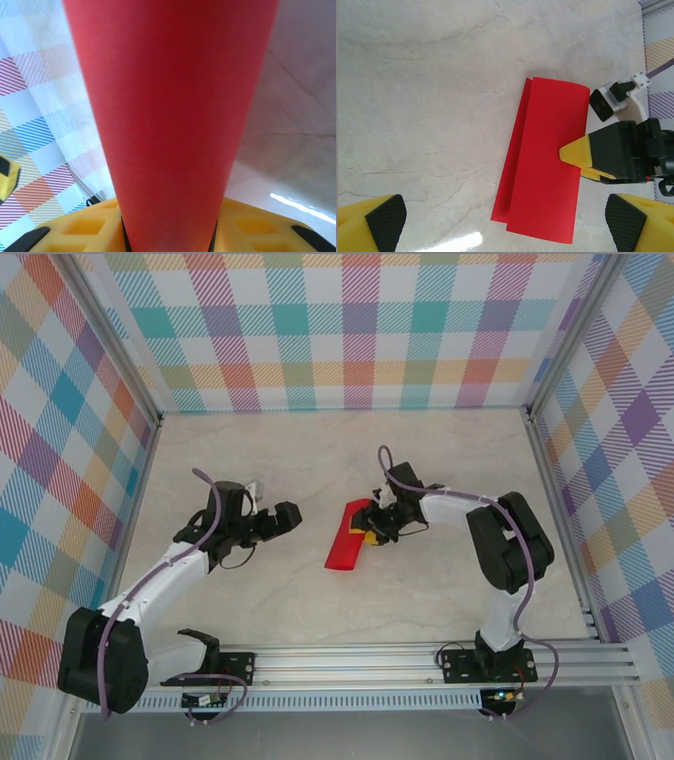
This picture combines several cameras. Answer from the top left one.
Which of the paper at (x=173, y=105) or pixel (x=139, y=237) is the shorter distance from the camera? The paper at (x=173, y=105)
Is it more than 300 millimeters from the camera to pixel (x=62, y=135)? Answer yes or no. Yes
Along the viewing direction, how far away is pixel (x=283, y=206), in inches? Approximately 3.8 inches
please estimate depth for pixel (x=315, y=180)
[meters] Approximately 0.079 meters
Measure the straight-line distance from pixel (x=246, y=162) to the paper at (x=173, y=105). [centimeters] Approximately 7.3 centimeters
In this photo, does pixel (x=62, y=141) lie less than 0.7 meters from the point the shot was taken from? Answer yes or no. Yes
